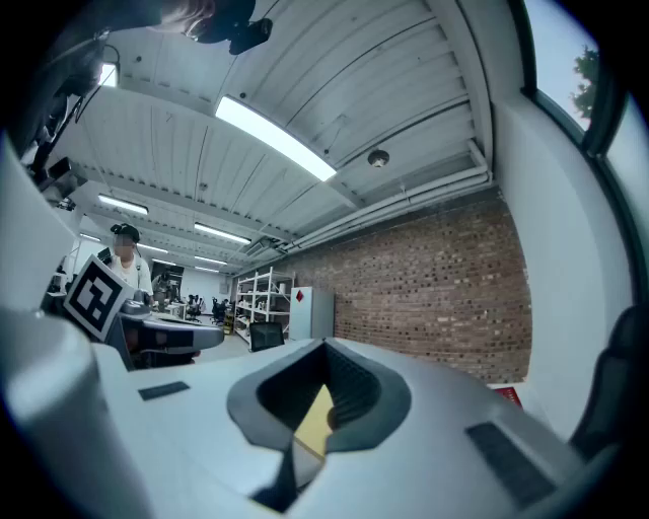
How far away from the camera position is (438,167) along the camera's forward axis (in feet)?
4.881

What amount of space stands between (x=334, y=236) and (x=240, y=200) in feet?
5.679

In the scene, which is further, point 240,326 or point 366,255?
point 240,326

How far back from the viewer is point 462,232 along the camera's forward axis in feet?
4.643

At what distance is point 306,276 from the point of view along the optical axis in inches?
126.94

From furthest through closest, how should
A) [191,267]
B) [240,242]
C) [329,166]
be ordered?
[191,267] → [240,242] → [329,166]

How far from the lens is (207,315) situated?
4.938 m

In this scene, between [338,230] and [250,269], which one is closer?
[338,230]

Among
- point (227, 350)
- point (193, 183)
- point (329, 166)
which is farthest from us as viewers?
point (227, 350)

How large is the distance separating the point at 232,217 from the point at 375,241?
2.586 m

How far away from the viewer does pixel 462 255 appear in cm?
138.5

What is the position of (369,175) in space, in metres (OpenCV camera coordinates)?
(0.562, -1.131, 1.801)

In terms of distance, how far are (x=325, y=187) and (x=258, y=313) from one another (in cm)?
362.1

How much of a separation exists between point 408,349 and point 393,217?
1.791m

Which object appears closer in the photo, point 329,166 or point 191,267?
point 329,166

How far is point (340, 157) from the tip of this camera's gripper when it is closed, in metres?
1.916

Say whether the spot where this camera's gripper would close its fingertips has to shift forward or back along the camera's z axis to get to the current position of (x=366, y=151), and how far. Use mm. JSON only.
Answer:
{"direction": "forward", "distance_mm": 1338}

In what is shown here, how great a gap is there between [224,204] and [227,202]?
104 millimetres

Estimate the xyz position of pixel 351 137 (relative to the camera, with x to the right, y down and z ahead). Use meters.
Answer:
(0.253, -1.270, 1.289)

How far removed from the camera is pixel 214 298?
4.811m

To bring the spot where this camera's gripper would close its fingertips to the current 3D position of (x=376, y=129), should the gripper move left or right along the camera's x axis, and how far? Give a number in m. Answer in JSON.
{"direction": "right", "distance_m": 0.496}

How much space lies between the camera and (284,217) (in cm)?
282.7

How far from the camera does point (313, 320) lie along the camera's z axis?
2.093m

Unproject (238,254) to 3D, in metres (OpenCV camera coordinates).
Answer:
(-2.774, -0.245, 4.474)

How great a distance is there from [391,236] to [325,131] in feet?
5.138

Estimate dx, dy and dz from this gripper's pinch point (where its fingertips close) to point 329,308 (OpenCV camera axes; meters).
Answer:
(0.050, 0.681, 2.276)

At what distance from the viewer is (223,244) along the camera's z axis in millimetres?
3872
